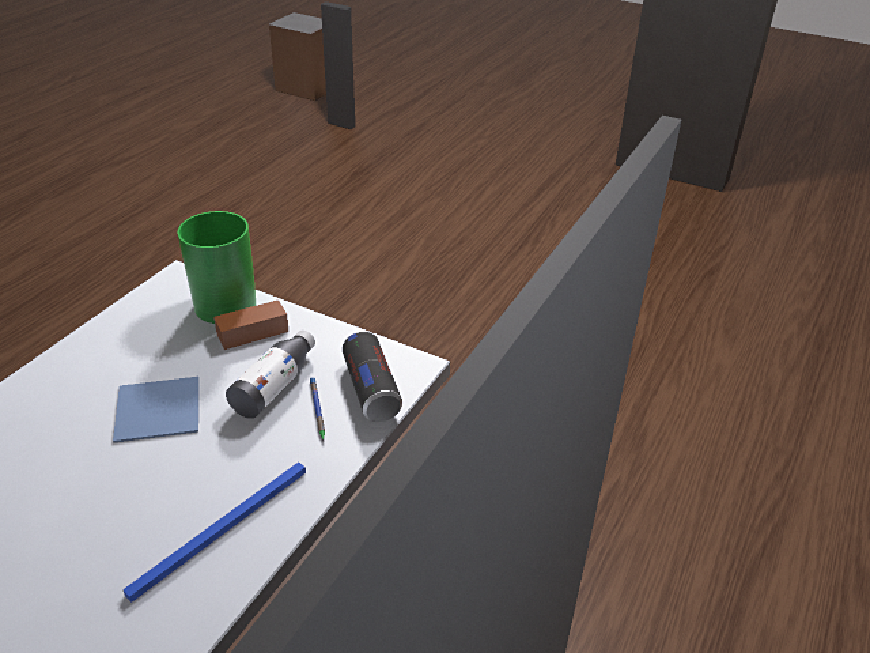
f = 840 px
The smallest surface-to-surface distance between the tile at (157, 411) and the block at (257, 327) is 2.6 inches.
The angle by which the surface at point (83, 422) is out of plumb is 90°.
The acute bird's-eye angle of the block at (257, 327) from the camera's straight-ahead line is 62°.
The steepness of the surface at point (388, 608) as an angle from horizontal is 90°.
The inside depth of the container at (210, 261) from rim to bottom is 5.1 inches.
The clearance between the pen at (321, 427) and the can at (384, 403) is 1.8 inches.
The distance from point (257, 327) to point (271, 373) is 5.2 inches.
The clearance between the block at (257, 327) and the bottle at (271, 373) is 1.8 inches.
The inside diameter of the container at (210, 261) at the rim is 3.7 inches.
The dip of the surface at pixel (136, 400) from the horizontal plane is 0°.
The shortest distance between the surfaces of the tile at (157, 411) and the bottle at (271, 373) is 1.6 inches.
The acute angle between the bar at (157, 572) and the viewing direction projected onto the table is 40°.
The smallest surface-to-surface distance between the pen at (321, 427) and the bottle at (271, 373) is 0.7 inches.
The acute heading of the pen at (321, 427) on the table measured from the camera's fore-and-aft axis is 14°.
